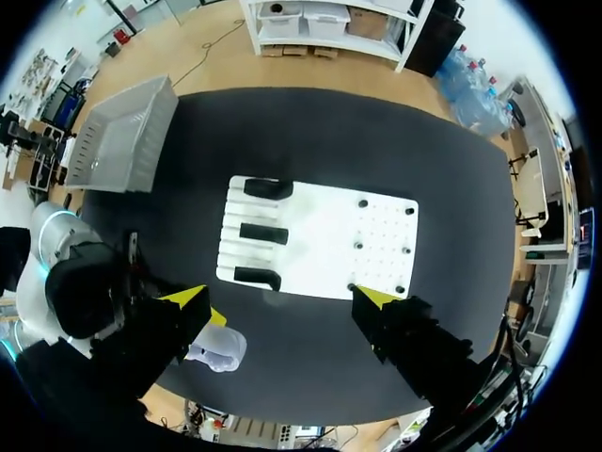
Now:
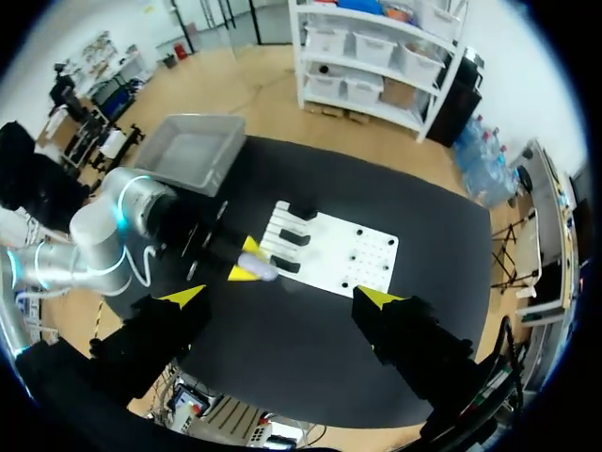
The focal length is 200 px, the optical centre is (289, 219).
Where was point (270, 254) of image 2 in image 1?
[234, 263]
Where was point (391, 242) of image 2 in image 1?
[410, 211]
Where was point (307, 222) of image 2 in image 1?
[279, 202]
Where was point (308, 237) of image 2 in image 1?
[283, 231]
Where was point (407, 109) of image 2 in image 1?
[381, 40]
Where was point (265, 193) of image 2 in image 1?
[216, 169]
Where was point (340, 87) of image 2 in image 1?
[300, 24]
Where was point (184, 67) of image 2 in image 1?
[128, 50]
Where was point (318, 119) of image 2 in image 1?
[279, 61]
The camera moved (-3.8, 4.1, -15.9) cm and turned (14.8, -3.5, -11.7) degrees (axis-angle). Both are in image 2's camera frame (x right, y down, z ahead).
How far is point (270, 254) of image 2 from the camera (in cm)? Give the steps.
Same point in image 1: (234, 263)
Lens distortion: small
Without the rotation = (234, 263) rotated by (-14.8, 3.5, 11.7) degrees = (229, 308)
Disparity in y = 308 - 254 = 54 px
Pixels from centre = 308 - 219 = 89 px
Depth = (focal length × move down - pixels from centre × move ahead) / disparity = (200 × 4.1 - 89 × (-15.9)) / 54 = (820 - (-1415.1)) / 54 = 2235.1 / 54 = 41.4 cm
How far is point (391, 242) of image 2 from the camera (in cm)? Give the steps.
Same point in image 1: (410, 211)
Lens distortion: too large to triangulate
Depth by eye ≈ 40.5 cm
